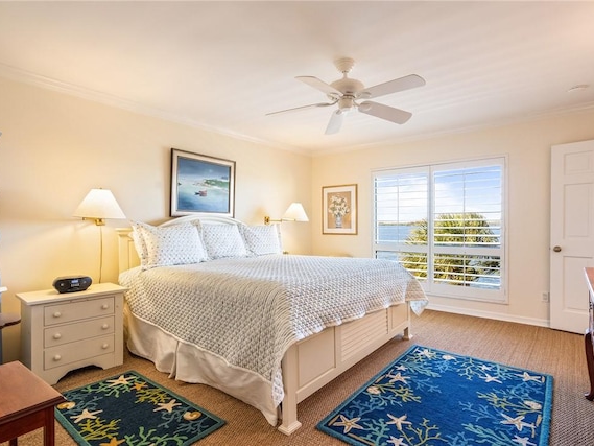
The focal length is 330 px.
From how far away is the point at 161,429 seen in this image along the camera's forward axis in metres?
1.93

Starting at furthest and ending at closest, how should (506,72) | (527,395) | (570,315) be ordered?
(570,315), (506,72), (527,395)

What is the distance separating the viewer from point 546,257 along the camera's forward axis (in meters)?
3.73

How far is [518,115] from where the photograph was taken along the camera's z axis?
3.77 metres

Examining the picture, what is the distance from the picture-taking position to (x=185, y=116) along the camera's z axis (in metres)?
3.87

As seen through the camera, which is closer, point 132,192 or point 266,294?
point 266,294

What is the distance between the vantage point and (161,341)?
2.69 meters

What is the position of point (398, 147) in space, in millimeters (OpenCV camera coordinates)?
(1513, -1121, 4856)

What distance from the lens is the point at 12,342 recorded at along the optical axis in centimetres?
273

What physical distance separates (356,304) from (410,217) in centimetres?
267

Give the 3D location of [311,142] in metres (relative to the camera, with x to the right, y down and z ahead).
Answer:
(0.23, -1.26, 5.12)

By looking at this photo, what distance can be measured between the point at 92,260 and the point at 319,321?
2413 millimetres

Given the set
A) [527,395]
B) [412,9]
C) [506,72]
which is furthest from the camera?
[506,72]

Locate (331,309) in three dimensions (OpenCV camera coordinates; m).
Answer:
(0.24, 0.59, 2.22)

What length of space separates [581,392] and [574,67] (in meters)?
2.47

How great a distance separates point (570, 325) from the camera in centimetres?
349

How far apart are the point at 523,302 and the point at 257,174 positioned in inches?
151

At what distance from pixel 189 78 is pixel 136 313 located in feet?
6.97

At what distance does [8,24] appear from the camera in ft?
6.93

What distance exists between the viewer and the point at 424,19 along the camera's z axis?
6.52 ft

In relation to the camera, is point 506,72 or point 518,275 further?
point 518,275

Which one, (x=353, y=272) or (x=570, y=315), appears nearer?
(x=353, y=272)

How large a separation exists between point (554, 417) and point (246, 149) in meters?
4.22
